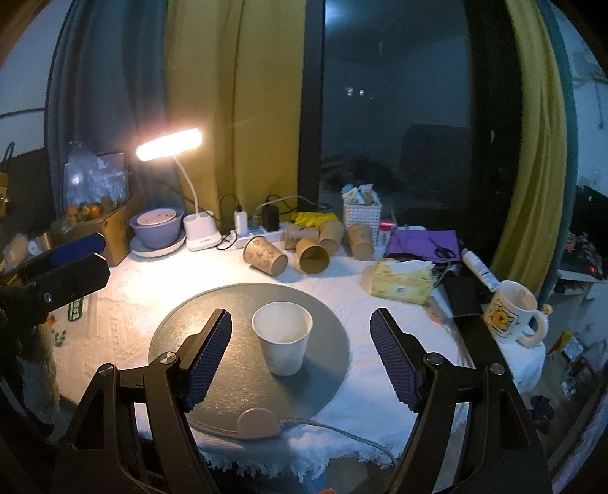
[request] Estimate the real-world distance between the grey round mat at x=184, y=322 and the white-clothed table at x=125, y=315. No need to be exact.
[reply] approximately 0.14 meters
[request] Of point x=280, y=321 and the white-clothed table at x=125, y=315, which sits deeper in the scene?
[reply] the white-clothed table at x=125, y=315
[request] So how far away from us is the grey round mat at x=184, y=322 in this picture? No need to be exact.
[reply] approximately 0.36 meters
